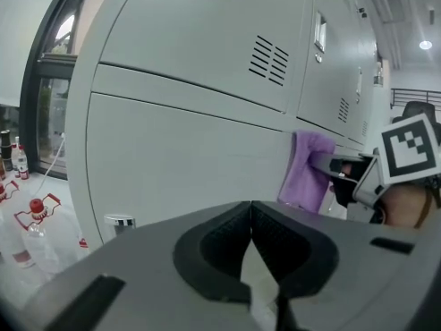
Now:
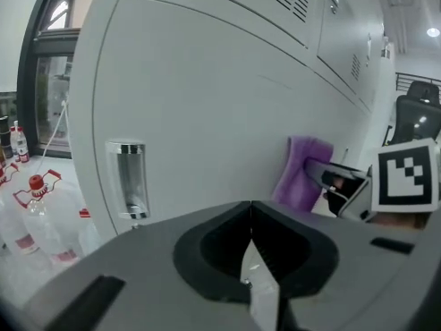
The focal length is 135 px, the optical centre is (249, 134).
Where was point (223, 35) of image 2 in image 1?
[193, 126]
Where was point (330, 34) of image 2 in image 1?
[313, 88]
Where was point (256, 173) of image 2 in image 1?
hidden
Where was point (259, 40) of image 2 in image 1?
[231, 122]
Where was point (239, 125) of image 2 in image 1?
[215, 199]
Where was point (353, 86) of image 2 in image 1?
[341, 129]
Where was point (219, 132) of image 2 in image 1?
[197, 207]
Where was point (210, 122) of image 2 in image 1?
[188, 200]
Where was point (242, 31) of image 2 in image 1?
[213, 118]
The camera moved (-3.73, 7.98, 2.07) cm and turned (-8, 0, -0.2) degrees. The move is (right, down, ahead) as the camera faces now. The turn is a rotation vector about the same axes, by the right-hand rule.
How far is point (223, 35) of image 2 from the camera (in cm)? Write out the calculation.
Same point in image 1: (193, 126)
Lens distortion: too large to triangulate
Depth ≈ 13.0 cm
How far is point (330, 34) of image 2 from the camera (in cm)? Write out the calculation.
Same point in image 1: (313, 88)
Lens distortion: too large to triangulate
Depth ≈ 22.1 cm
